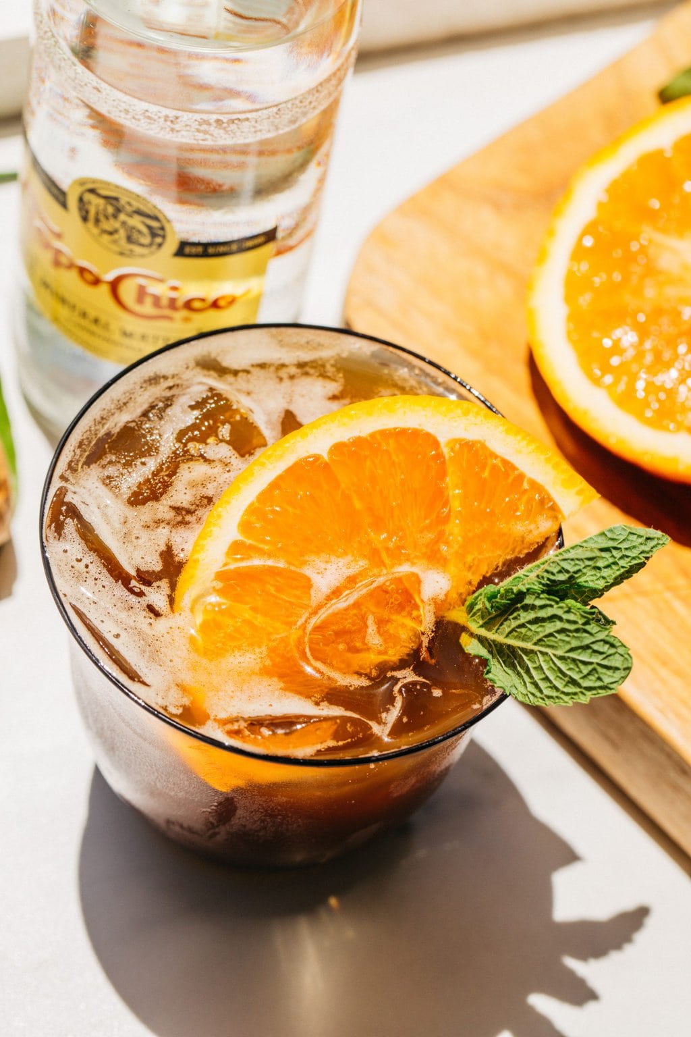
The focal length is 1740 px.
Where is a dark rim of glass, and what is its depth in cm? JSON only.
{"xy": [164, 715], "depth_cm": 27.6}
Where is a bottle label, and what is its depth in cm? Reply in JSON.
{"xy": [131, 270], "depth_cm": 34.9}
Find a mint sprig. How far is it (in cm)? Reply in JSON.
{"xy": [557, 621], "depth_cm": 28.7}
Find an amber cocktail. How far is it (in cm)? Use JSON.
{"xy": [257, 711], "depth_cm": 28.7}
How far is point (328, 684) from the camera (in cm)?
29.3
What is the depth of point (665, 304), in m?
0.378
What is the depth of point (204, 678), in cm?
28.8
